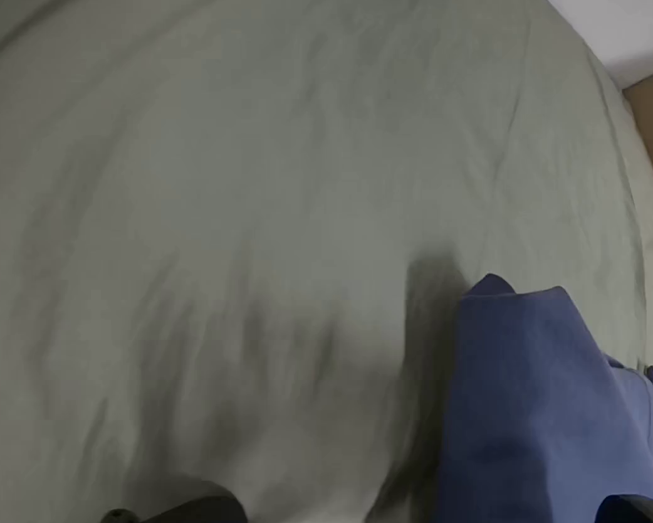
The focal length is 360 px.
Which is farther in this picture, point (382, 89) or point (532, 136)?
point (532, 136)

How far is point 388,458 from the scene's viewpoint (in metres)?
0.102

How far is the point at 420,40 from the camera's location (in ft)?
0.687

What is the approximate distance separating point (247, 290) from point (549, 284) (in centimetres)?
16.6

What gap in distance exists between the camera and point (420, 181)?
15.5 centimetres

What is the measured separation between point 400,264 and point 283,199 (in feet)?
0.162

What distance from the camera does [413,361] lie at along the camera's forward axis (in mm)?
120

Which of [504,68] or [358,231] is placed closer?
[358,231]

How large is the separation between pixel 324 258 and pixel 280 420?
0.177ft

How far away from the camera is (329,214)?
0.420 ft

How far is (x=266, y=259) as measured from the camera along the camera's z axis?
0.112 m

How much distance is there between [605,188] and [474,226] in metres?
0.263

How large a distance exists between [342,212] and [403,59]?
0.403 ft

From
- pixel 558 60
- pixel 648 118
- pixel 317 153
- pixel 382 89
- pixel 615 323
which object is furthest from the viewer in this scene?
pixel 648 118

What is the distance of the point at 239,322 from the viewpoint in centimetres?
10.1

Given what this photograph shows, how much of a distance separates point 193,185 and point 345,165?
0.058 m

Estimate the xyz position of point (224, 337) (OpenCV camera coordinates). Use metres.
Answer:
(-0.029, 0.020, 0.098)

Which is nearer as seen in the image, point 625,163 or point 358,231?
point 358,231

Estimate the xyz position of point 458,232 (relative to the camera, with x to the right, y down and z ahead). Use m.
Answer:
(0.059, -0.015, 0.155)

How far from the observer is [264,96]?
135 millimetres

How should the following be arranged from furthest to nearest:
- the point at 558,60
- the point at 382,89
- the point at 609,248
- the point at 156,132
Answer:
the point at 558,60
the point at 609,248
the point at 382,89
the point at 156,132

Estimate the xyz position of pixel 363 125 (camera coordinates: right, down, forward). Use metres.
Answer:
(0.013, -0.061, 0.153)

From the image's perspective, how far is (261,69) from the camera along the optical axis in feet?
0.460
